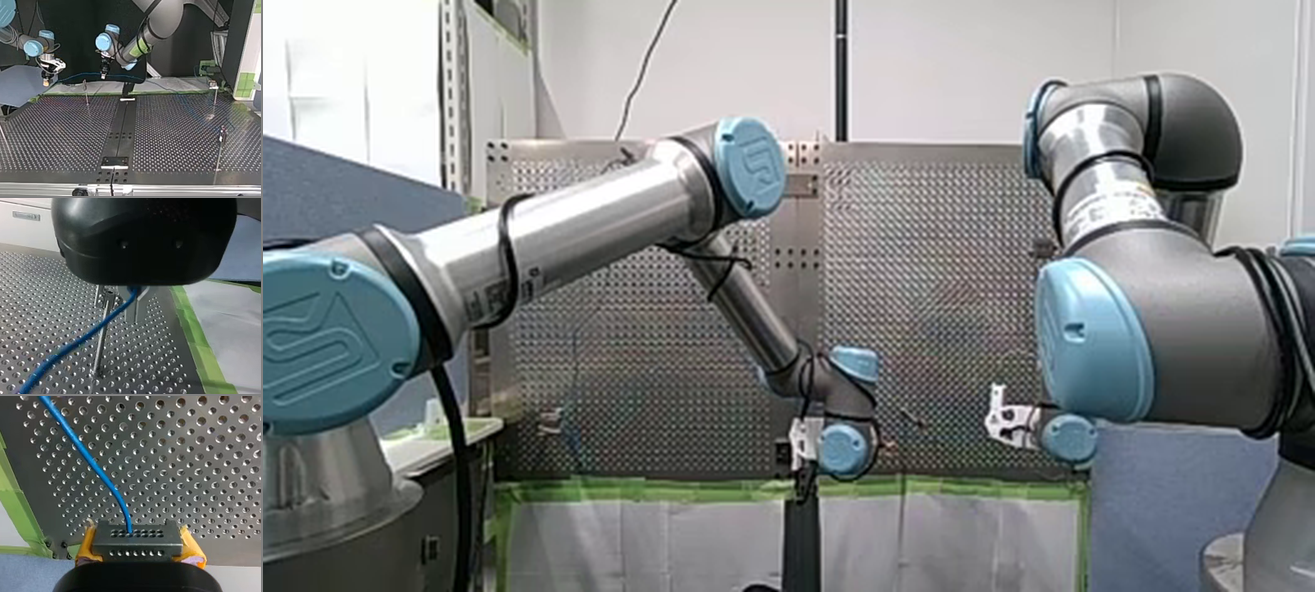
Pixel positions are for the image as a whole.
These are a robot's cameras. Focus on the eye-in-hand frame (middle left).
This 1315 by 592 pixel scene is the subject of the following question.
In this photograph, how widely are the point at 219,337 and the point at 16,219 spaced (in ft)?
3.262

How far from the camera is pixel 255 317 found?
0.636 m

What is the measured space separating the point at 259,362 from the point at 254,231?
778mm

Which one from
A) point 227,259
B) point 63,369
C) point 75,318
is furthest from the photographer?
point 227,259

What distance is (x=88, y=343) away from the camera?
38.4 cm

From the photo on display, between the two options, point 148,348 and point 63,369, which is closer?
point 63,369

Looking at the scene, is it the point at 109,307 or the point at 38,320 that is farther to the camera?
the point at 38,320

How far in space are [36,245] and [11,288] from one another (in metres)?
0.734

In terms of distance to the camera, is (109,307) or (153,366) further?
(153,366)

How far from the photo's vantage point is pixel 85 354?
361mm

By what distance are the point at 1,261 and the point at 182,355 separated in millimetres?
469

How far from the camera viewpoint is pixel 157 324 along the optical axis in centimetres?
47.6

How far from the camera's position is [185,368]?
0.382m

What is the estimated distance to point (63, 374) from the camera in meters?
0.318

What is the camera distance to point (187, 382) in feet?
1.171

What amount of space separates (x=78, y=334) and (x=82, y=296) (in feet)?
0.429

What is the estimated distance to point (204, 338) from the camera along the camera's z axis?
468mm

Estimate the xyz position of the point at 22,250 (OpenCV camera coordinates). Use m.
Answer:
(-0.296, -0.124, 0.670)

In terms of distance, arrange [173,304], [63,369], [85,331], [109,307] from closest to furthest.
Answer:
[109,307]
[63,369]
[85,331]
[173,304]

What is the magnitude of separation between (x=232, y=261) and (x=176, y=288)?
34.4cm

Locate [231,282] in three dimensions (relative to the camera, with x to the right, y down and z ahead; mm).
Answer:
(316, -42, 802)

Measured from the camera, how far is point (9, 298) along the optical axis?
448 millimetres

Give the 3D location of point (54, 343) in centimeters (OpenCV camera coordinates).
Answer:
(-11.5, 7.2, 36.7)
